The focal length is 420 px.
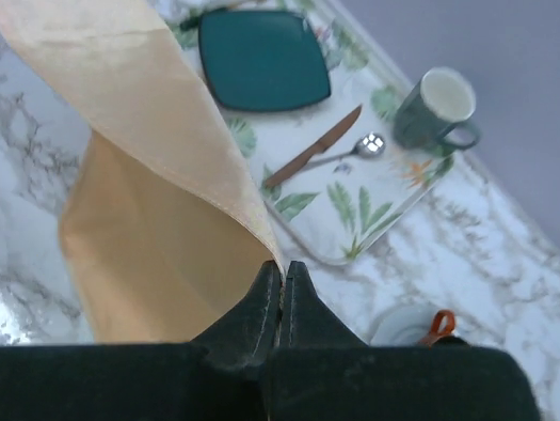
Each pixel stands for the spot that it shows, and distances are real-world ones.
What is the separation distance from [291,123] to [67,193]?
31.5 centimetres

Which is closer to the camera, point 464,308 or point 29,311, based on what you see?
point 29,311

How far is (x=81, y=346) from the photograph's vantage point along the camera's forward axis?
0.115 feet

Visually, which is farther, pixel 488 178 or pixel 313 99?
pixel 488 178

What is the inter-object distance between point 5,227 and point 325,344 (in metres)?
0.548

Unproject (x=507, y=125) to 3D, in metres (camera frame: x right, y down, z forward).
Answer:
(0.340, -0.127, 0.606)

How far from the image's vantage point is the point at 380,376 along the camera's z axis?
1.24 inches

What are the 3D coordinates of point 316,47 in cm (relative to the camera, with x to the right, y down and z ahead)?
(5.7, -25.5, 65.6)

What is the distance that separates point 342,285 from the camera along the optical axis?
56.1 cm

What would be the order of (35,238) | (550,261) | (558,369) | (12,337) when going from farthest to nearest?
(550,261), (558,369), (35,238), (12,337)

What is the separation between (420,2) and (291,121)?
10.13 inches

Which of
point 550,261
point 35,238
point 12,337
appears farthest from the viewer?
point 550,261

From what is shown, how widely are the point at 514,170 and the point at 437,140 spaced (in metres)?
0.144

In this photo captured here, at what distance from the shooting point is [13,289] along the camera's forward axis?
490mm

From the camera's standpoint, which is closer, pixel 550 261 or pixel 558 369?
pixel 558 369

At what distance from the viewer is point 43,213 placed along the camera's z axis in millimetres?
525

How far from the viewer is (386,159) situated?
63.6cm

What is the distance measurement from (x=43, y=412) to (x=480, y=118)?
70.7cm

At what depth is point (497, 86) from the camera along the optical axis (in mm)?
581

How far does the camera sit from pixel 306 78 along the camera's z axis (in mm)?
631

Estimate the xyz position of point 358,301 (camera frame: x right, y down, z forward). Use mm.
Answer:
(107, 123, 558)

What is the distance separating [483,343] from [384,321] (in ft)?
0.512

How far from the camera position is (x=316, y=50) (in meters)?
0.653
